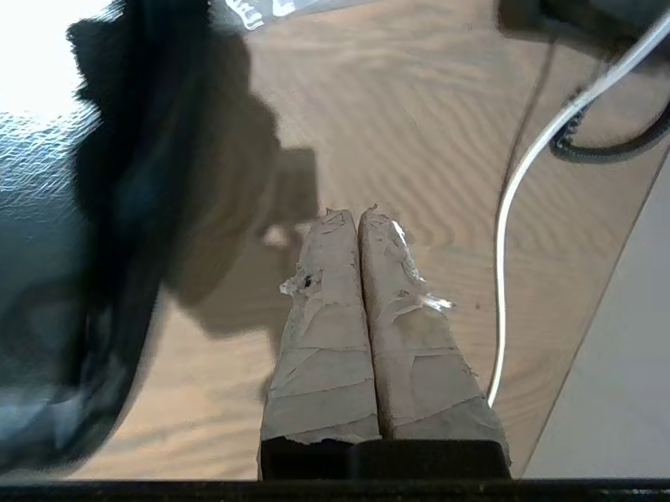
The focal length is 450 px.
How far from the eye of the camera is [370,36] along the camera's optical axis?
312mm

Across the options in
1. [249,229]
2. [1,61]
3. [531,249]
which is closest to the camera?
[1,61]

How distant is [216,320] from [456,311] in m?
0.240

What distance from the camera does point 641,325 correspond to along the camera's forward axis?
1.708 ft

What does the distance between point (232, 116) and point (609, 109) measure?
357 mm

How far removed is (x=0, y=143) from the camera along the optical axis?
0.830 feet

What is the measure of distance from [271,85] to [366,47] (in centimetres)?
7.4

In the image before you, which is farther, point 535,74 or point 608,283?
point 608,283

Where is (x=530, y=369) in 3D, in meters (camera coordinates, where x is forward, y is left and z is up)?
(0.556, -0.239, -0.145)

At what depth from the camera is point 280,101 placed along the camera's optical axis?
0.994ft

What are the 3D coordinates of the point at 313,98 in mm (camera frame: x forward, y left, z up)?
(312, 15, 106)

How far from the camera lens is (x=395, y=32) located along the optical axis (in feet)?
1.044

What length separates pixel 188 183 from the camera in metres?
0.297

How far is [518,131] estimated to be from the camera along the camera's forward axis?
1.305ft

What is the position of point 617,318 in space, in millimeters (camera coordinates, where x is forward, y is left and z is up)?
(543, -334, -81)

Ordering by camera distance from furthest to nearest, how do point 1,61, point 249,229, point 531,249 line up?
1. point 531,249
2. point 249,229
3. point 1,61

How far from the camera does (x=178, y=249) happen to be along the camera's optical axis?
0.314 meters

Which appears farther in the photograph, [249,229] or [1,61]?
[249,229]

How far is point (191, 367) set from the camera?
0.358m

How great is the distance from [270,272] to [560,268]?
333mm

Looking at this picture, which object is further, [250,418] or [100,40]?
[250,418]

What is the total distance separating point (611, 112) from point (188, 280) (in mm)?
415

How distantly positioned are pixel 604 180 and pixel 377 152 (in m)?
0.275
